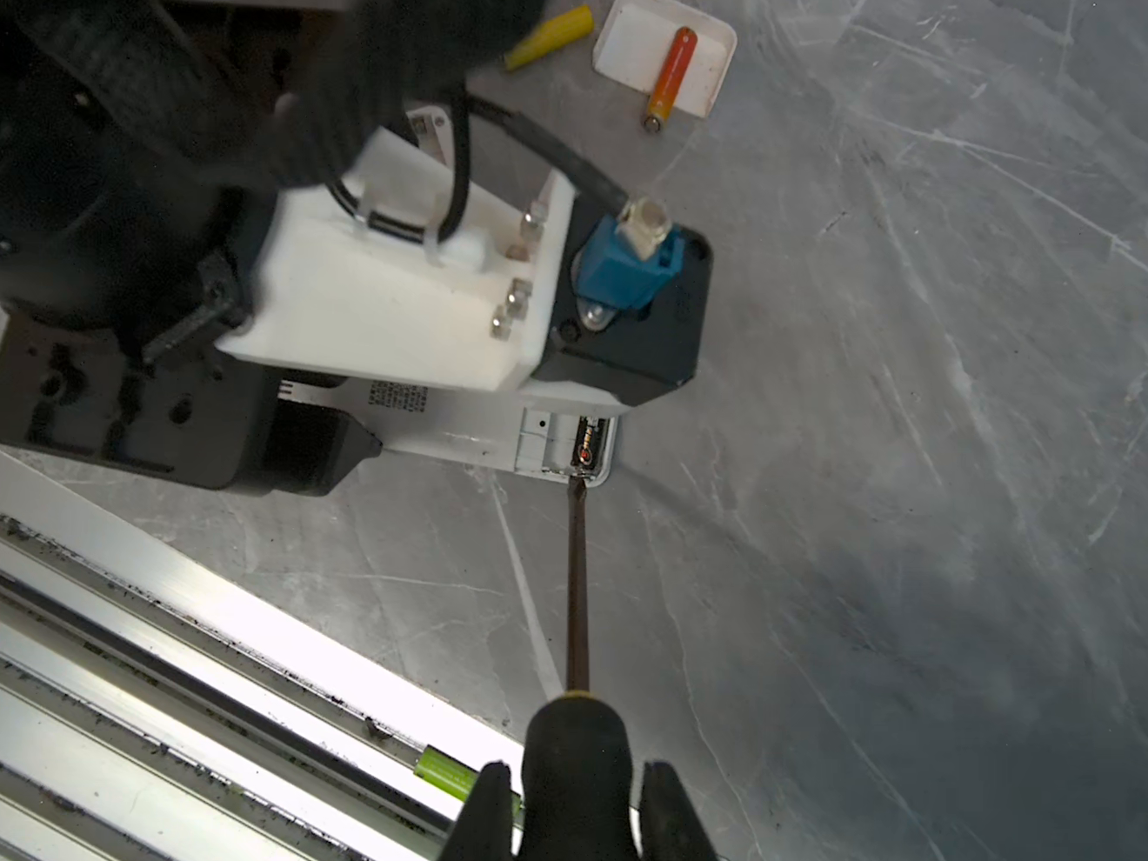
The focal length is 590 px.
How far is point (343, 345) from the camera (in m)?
0.117
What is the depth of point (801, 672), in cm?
22.9
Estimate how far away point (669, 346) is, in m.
0.115
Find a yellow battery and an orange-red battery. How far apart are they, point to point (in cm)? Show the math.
Yellow battery: at (570, 26), depth ~ 25.1 cm
Orange-red battery: at (679, 55), depth ~ 25.1 cm
Offset across the image ~ 4.8 cm
Depth offset = 25.1 - 25.1 = 0.0 cm
Total distance = sqrt(offset across the image**2 + depth offset**2) = sqrt(4.8**2 + 0.0**2) = 4.8 cm
